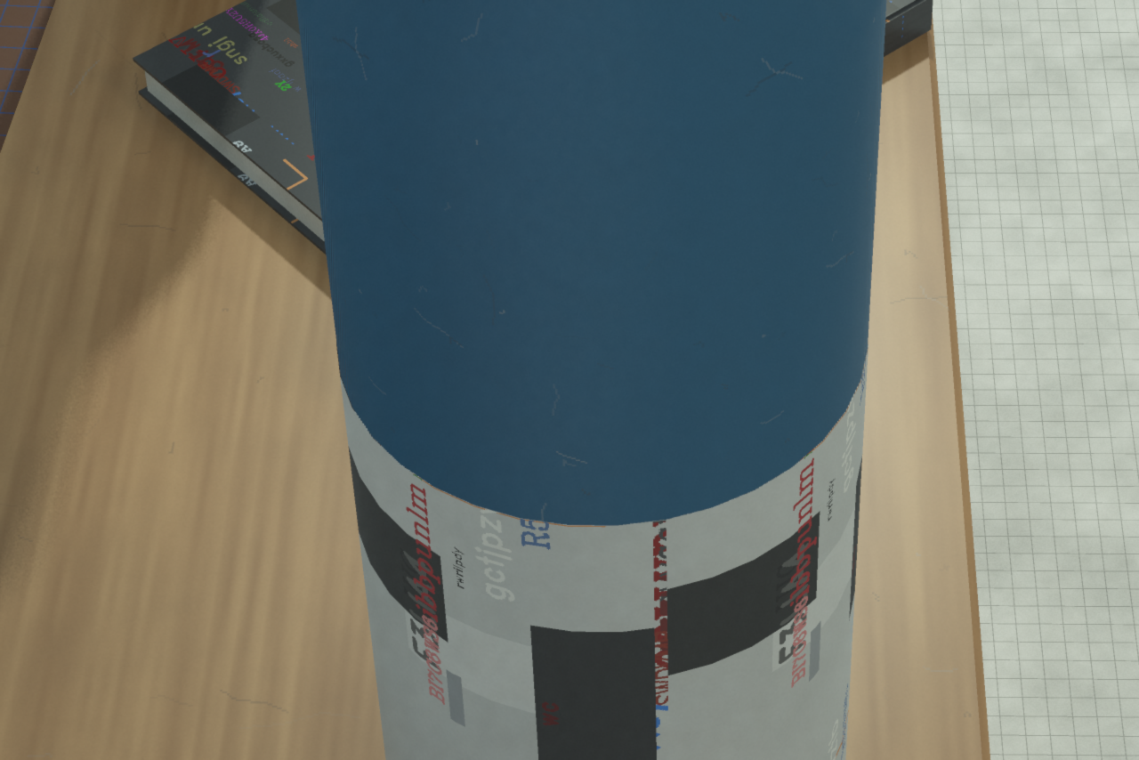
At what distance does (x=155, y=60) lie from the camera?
78.5 centimetres

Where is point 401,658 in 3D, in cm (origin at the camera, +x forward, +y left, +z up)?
(52.5, 2.9, -4.8)

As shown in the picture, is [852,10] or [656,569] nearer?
[852,10]

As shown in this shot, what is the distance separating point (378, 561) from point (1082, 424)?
1426mm

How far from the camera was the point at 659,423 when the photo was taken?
0.458 meters

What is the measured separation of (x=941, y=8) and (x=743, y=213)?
1.791 m

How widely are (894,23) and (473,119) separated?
0.387m

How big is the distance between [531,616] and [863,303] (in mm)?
74

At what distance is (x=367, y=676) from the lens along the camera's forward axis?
65.3cm

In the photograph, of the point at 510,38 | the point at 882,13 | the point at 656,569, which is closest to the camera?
the point at 510,38

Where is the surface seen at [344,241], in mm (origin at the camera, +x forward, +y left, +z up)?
(461, 34, 21)

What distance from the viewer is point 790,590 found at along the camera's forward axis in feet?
1.648

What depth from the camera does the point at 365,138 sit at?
1.431 feet

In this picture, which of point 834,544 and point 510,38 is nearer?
point 510,38

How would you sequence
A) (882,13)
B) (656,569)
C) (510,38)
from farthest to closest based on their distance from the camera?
1. (656,569)
2. (882,13)
3. (510,38)

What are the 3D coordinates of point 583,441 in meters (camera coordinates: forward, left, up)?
(0.460, -0.002, -0.009)

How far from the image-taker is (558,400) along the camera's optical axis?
454 mm

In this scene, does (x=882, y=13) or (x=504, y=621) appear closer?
(x=882, y=13)

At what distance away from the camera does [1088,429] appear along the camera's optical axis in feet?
6.210

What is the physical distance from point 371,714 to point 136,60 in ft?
0.716

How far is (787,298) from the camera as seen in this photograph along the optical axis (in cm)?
45.3

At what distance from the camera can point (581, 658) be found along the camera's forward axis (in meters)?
0.496

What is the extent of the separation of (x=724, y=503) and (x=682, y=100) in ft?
0.270
